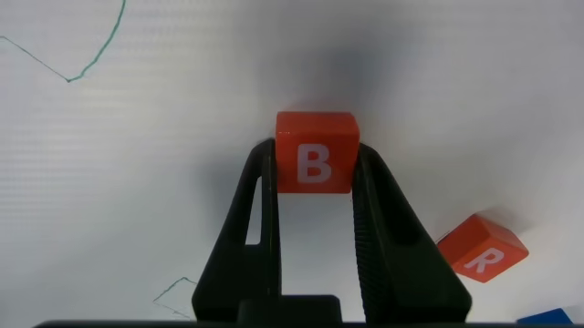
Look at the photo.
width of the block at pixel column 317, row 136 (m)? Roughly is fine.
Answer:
0.03 m
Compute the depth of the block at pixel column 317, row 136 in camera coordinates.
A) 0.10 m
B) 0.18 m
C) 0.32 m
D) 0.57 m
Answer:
A)
